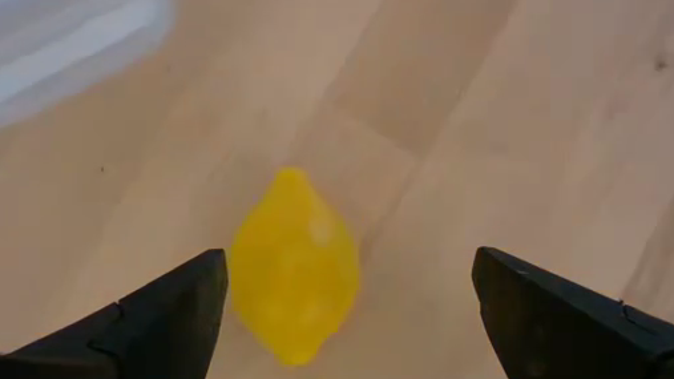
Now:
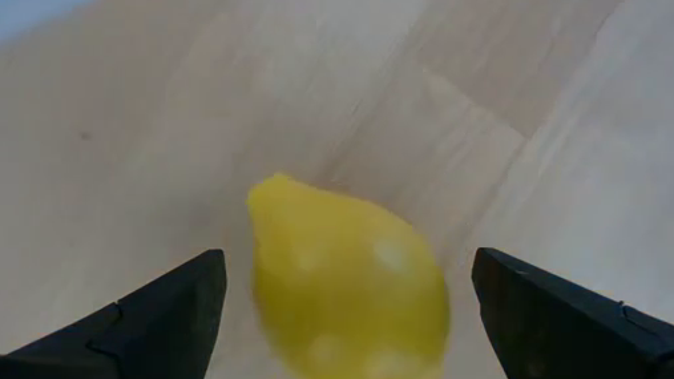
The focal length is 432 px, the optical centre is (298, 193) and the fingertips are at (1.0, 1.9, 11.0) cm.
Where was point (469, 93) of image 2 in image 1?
[375, 127]
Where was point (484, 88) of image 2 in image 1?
[386, 123]
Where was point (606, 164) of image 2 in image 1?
[482, 180]
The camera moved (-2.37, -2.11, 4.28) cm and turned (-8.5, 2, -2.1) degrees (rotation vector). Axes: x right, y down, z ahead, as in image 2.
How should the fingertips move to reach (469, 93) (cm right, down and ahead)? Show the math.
In image 1: (375, 127)
Lens distortion: small
Corrected for the turn = (375, 127) rotated by (8.5, -2, 2.1) degrees = (365, 63)
Parallax in x = 365 - 469 = -104 px
Pixels from centre = 365 - 298 = 67 px
Depth = (focal length * move right - pixels from centre * move ahead) / parallax = (432 * (-2.37) - 67 * 4.28) / (-104) = (-1023.84 - 286.76) / (-104) = -1310.6 / (-104) = 12.6 cm
Right of the camera = (x - centre x) * depth / focal length = (469 - 298) * 12.6 / 432 = 5.0 cm
Down from the camera = (y - centre y) * depth / focal length = (93 - 193) * 12.6 / 432 = -2.9 cm
Offset = (right, down, depth) - fingertips = (5.0, -2.9, 12.6) - (1.0, 1.9, 11.0) = (4.0, -4.8, 1.6) cm
Between the fingers? no
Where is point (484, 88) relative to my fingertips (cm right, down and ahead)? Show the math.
In image 1: (386, 123)
Lens distortion: small
Corrected for the turn = (386, 123) rotated by (8.5, -2, 2.1) degrees = (377, 59)
Parallax in x = 377 - 484 = -107 px
Pixels from centre = 377 - 298 = 79 px
Depth = (focal length * move right - pixels from centre * move ahead) / parallax = (432 * (-2.37) - 79 * 4.28) / (-107) = (-1023.84 - 338.12) / (-107) = -1361.96 / (-107) = 12.7 cm
Right of the camera = (x - centre x) * depth / focal length = (484 - 298) * 12.7 / 432 = 5.5 cm
Down from the camera = (y - centre y) * depth / focal length = (88 - 193) * 12.7 / 432 = -3.1 cm
Offset = (right, down, depth) - fingertips = (5.5, -3.1, 12.7) - (1.0, 1.9, 11.0) = (4.5, -5.0, 1.7) cm
Between the fingers? no
